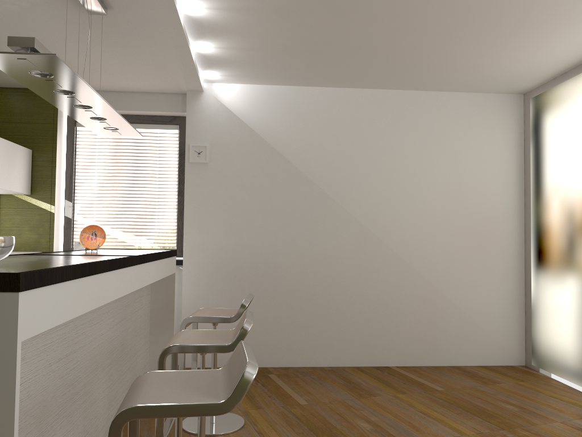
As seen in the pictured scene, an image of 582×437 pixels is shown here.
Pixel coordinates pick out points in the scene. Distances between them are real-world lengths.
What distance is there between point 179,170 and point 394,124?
7.27 feet

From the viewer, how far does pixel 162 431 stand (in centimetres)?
232

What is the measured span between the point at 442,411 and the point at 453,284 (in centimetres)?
165

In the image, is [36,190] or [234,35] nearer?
[234,35]

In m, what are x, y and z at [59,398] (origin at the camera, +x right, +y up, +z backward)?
(-1.04, -0.80, -2.26)

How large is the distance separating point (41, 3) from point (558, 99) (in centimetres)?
422

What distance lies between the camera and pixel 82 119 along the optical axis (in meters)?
3.24

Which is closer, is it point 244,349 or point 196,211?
point 244,349

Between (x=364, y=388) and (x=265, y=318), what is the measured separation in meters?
1.19

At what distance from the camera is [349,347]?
4.94 metres

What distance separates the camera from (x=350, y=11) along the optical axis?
3352 millimetres

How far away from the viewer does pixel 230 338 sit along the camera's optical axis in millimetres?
2501

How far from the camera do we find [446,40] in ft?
12.5

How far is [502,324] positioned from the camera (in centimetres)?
507

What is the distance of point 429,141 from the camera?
5082mm

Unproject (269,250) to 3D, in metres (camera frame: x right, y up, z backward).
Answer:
(-0.21, -0.31, -4.91)

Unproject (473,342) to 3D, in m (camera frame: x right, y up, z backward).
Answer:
(1.82, -1.24, -5.04)

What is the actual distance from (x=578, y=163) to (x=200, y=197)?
3.37 meters

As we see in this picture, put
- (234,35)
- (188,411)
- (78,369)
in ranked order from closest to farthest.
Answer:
1. (188,411)
2. (78,369)
3. (234,35)

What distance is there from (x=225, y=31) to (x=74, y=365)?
8.17ft

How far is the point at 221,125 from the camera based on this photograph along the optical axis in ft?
16.2

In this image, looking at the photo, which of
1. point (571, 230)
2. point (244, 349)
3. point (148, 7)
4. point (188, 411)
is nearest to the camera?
point (188, 411)
